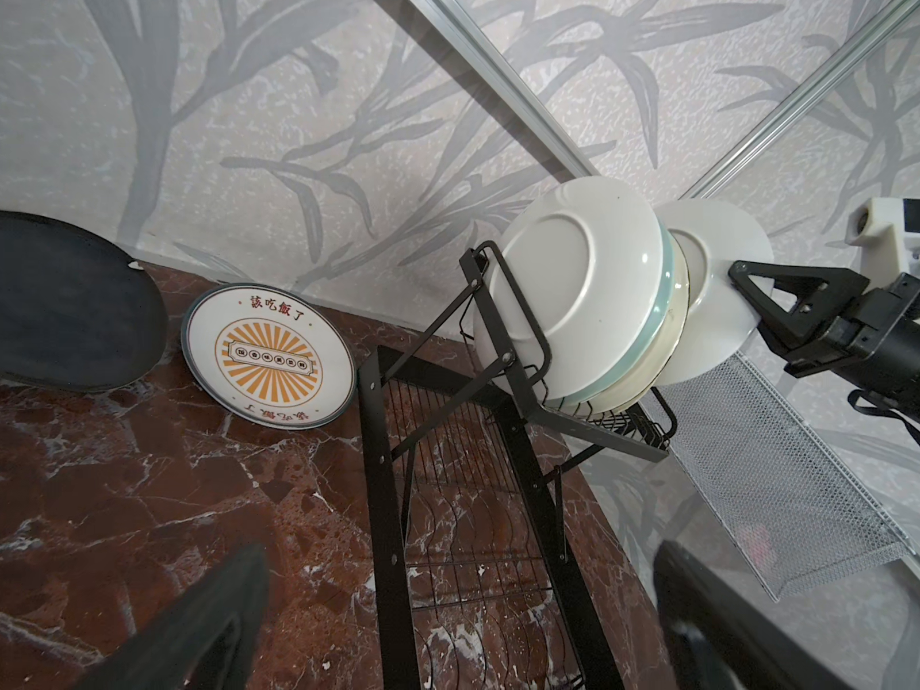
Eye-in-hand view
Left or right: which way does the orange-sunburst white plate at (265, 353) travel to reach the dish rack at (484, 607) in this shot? right
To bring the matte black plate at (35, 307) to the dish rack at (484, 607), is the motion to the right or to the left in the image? right
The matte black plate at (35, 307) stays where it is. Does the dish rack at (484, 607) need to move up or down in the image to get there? up
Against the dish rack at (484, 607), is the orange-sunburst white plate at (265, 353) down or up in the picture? up
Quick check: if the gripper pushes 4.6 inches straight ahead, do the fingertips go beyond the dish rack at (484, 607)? no
